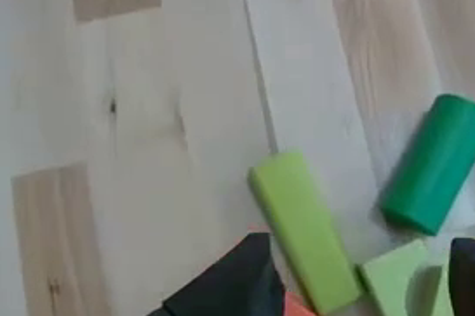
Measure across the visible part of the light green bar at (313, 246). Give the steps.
Real size ≈ 7.7 cm
Edge pixels: (269, 156), (343, 308)
Size in the image = sqrt((343 - 269)^2 + (308 - 156)^2) = 169 px
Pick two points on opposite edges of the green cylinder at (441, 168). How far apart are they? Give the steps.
Real size ≈ 3.0 cm
Edge pixels: (406, 149), (465, 182)
Size in the image = sqrt((465 - 406)^2 + (182 - 149)^2) = 68 px
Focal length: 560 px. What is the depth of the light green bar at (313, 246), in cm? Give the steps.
Depth = focal length * real size / size in the image = 560 * 7.7 / 169 = 25.5 cm
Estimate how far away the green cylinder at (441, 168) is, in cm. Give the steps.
Depth = focal length * real size / size in the image = 560 * 3.0 / 68 = 24.7 cm
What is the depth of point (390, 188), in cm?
25.8
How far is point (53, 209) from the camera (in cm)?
27.6
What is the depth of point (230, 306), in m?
0.074
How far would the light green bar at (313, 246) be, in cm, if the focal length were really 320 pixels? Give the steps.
Depth = focal length * real size / size in the image = 320 * 7.7 / 169 = 14.6 cm
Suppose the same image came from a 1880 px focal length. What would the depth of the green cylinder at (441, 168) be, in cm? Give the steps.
Depth = focal length * real size / size in the image = 1880 * 3.0 / 68 = 82.9 cm
